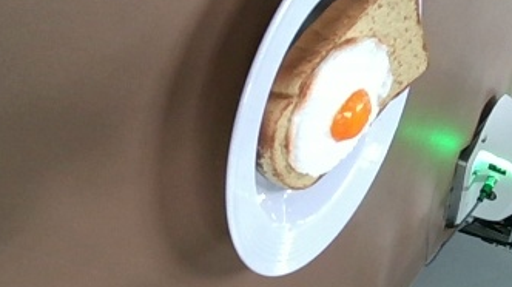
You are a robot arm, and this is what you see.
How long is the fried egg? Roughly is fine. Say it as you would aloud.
Four inches
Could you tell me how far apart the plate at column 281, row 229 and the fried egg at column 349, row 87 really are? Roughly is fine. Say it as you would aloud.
Four inches
